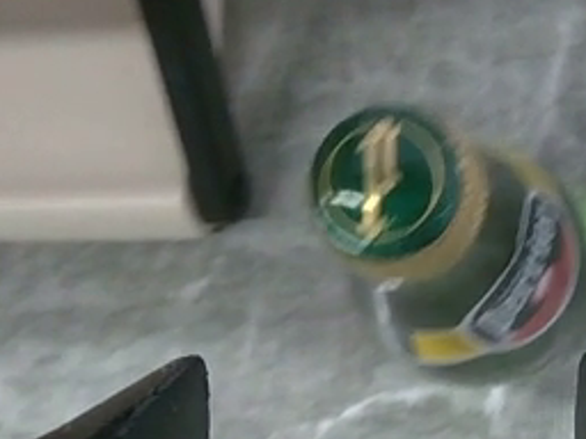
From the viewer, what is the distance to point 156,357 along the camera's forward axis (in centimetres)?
35.2

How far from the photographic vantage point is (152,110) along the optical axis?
33.9cm

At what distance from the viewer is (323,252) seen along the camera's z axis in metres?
0.338

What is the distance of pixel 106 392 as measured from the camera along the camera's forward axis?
35.6 cm

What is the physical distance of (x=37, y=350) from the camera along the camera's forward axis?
1.208 feet

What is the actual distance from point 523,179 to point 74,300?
0.735ft

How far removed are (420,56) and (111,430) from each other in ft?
0.829

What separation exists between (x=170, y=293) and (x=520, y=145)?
14.4 cm

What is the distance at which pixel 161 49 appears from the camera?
29.9cm

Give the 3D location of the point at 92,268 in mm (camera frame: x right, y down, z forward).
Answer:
(-77, 20, 366)

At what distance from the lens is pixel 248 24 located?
0.362 m

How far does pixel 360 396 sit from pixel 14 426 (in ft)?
0.460

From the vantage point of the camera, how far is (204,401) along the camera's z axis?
15.1cm

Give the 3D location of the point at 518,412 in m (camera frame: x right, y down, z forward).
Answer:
(0.079, 0.068, 0.306)

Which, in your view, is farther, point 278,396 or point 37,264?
point 37,264

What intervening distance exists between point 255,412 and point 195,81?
122 millimetres

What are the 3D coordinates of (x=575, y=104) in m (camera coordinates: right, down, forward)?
(0.102, -0.042, 0.317)

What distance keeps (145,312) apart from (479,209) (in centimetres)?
23.2

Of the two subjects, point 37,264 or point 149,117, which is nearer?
point 149,117

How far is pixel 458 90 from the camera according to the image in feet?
1.088
